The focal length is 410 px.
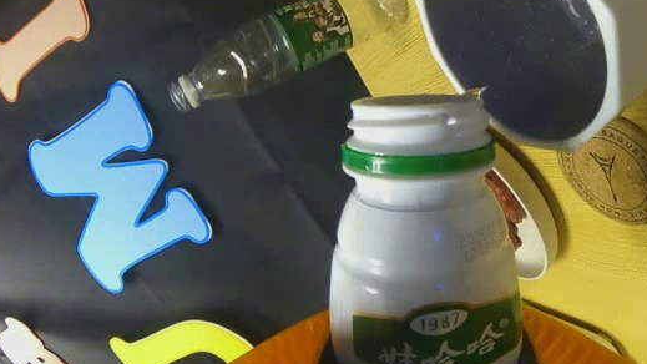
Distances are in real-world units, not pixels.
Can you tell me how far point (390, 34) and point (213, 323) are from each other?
0.613 metres

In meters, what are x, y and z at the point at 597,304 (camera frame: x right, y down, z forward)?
(0.274, 0.159, 0.341)

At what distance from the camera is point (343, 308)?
0.107m

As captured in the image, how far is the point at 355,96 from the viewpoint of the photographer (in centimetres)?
66.8

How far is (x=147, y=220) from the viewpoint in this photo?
2.239ft

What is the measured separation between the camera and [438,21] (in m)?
0.126

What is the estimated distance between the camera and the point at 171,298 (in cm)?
68.7

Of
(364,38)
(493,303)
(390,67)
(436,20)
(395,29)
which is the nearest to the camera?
(493,303)

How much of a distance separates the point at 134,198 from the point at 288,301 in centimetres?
33.6

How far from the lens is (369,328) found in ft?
0.327

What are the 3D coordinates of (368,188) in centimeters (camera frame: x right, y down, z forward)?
(1.1, 0.2, 9.9)

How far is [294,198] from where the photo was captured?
0.677 m

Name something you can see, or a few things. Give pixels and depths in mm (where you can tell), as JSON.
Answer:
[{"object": "coaster", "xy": [615, 171], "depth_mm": 208}, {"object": "clear plastic bottle", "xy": [287, 41]}, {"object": "cup", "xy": [574, 11]}]

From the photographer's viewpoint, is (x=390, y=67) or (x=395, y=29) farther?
(x=390, y=67)

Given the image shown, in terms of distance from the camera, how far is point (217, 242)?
682mm

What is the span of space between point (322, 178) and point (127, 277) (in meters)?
0.429

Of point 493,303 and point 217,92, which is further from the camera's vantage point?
point 217,92

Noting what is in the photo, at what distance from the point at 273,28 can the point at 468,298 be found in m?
0.293
